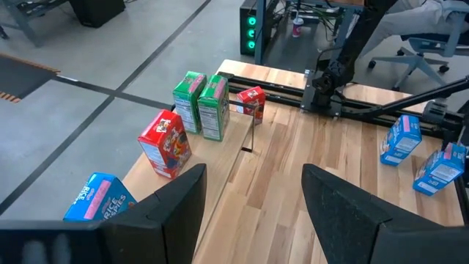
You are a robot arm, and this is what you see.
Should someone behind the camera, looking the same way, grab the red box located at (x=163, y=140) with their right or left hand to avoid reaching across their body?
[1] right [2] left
2
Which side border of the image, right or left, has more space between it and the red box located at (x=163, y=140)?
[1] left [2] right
2
